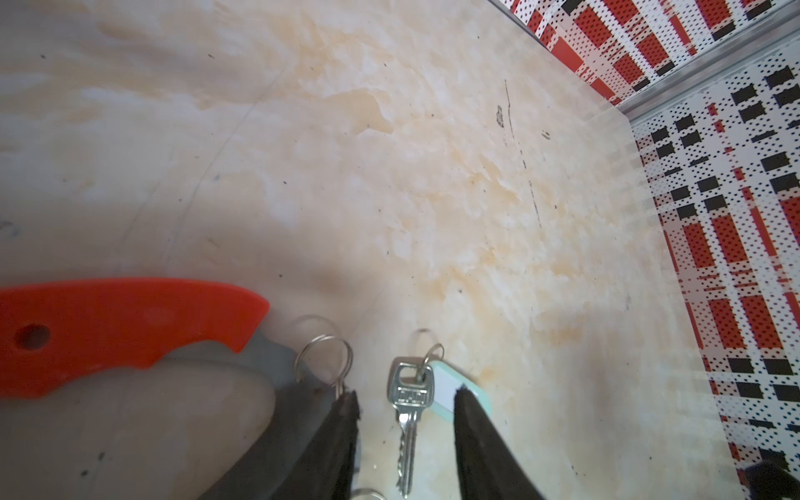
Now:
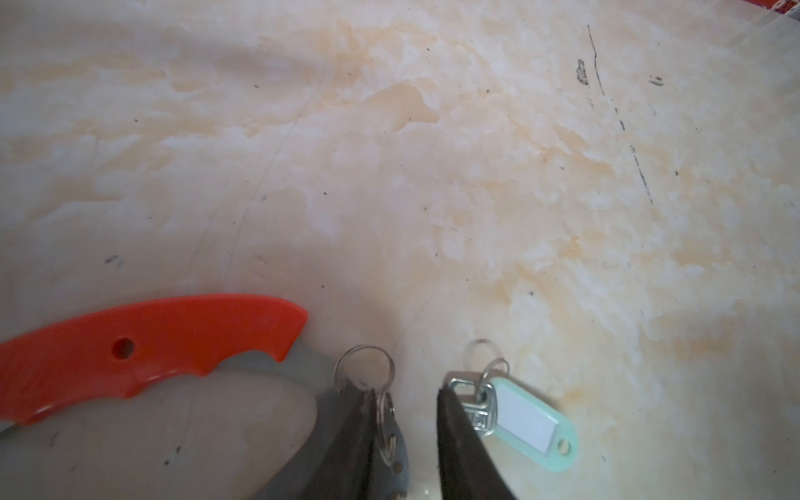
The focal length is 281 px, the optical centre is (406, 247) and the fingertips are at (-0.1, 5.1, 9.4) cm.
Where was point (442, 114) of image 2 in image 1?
[396, 127]
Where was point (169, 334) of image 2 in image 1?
[101, 321]
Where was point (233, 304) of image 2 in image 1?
[186, 290]
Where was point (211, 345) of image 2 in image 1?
[156, 334]
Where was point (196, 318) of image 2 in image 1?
[137, 303]
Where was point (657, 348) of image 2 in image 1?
[540, 336]
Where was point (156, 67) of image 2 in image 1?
[77, 1]
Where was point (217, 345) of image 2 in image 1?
[163, 334]
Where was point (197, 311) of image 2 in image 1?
[139, 295]
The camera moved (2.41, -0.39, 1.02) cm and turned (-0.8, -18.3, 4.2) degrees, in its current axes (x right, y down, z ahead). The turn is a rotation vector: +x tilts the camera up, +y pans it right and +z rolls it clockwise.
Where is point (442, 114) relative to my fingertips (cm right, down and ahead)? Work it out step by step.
Match in image 1: (396, 127)
Lens distortion: small
With the camera's turn undone = (396, 127) rotated by (0.8, 18.3, -4.2) degrees = (479, 116)
Disparity in x = 479 − 442 = 37 px
Pixels from centre = 479 − 406 = 73 px
Depth = (focal length × move right − pixels from centre × move ahead) / disparity = (281 × 2.41 − 73 × 1.02) / 37 = (677.21 − 74.46) / 37 = 602.75 / 37 = 16.3 cm
Right of the camera ≈ 2.1 cm
Down from the camera ≈ -7.2 cm
Offset = (right, down, depth) − fingertips = (2.1, -7.2, 16.3) − (-0.1, 5.1, 9.4) = (2.2, -12.3, 6.9) cm
Between the fingers? no
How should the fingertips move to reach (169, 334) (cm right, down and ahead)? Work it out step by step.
Match in image 1: (101, 321)
Lens distortion: small
With the camera's turn undone = (101, 321) rotated by (0.8, 18.3, -4.2) degrees = (255, 315)
Disparity in x = 255 − 169 = 86 px
Pixels from centre = 255 − 406 = -151 px
Depth = (focal length × move right − pixels from centre × move ahead) / disparity = (281 × 2.41 − (-151) × 1.02) / 86 = (677.21 − (-154.02)) / 86 = 831.23 / 86 = 9.7 cm
Right of the camera ≈ -8.2 cm
Down from the camera ≈ 2.8 cm
Offset = (right, down, depth) − fingertips = (-8.2, 2.8, 9.7) − (-0.1, 5.1, 9.4) = (-8.1, -2.3, 0.3) cm
Between the fingers? no
